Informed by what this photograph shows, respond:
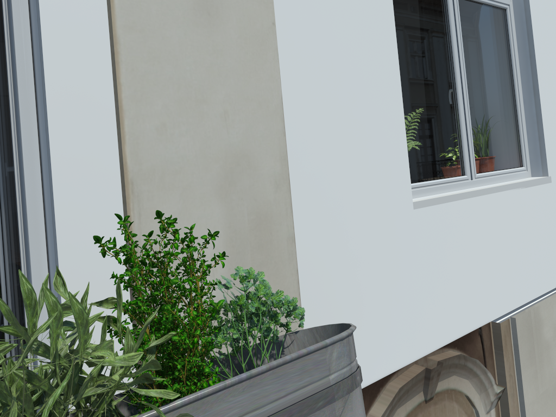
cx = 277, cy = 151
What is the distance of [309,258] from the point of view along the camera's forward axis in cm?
199

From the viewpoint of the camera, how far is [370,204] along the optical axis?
2244 millimetres

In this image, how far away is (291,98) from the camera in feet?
6.56

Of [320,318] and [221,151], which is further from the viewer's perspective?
[320,318]

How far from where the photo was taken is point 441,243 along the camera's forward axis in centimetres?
256

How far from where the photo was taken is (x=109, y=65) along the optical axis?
5.07 feet

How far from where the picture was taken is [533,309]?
2.92 metres

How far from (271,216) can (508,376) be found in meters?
1.96

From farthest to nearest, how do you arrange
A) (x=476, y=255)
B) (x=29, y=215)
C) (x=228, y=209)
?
(x=476, y=255)
(x=228, y=209)
(x=29, y=215)

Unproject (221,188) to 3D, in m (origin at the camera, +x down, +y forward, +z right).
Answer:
(0.13, 1.65, -0.20)

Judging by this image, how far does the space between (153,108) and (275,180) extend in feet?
1.75

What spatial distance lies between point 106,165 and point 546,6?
3507 millimetres

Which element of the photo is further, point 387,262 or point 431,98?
point 431,98

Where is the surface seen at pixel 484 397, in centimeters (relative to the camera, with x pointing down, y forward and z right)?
(135, 262, 113)

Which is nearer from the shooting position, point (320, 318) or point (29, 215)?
point (29, 215)

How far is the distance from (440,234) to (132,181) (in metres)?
1.75

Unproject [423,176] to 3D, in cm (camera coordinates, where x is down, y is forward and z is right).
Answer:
(14, 273, 83)

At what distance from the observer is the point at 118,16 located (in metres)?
1.48

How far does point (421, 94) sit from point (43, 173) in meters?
2.07

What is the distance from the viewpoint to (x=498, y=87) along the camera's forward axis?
3.34 metres

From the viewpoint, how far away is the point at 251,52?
5.84 feet

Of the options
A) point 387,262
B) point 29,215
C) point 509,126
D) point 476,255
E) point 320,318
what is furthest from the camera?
point 509,126

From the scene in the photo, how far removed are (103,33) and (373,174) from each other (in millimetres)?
1342
